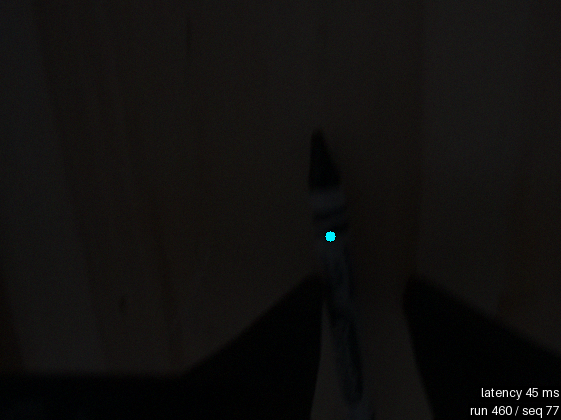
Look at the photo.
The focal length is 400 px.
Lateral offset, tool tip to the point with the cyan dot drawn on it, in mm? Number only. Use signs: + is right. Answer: -11
